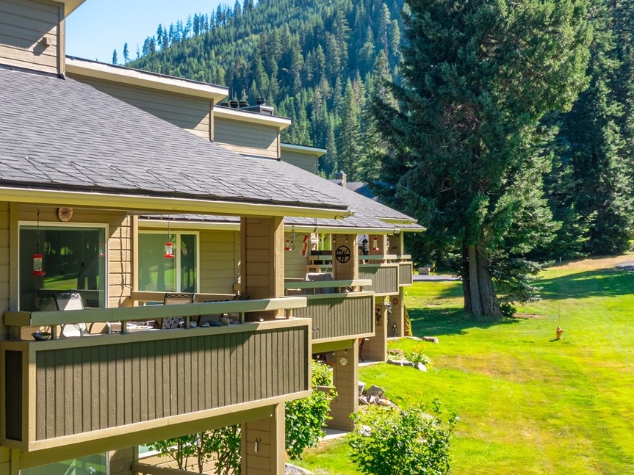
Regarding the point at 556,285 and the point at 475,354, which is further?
the point at 556,285

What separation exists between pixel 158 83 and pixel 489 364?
16804mm

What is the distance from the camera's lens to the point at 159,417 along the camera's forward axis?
9.09 metres

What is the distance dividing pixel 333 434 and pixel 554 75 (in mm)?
20692

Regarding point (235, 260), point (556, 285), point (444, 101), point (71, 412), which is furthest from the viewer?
point (556, 285)

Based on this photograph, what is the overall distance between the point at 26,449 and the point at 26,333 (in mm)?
1312

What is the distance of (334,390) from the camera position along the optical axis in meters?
17.5

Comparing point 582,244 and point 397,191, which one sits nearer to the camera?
point 397,191

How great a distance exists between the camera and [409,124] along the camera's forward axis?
116ft

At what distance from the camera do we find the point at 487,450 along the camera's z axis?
19.5 meters

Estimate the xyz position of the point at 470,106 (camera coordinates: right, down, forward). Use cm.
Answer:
(675, -581, 3423)

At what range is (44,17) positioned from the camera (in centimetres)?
1224

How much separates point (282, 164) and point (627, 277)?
97.2ft

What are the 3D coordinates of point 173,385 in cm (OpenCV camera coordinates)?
(-180, 186, 929)

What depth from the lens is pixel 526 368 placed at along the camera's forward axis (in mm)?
27497

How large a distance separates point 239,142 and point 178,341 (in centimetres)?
1318

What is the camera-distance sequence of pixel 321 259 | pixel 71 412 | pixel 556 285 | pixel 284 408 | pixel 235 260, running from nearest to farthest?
1. pixel 71 412
2. pixel 284 408
3. pixel 235 260
4. pixel 321 259
5. pixel 556 285

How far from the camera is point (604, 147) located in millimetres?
50436

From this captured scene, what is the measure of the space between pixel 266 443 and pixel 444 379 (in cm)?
1453

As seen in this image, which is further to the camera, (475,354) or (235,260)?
(475,354)

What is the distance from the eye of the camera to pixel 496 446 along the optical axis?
65.1 ft

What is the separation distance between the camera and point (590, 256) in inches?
2143

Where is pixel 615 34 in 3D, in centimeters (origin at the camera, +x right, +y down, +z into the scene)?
(2229, -1521, 5897)
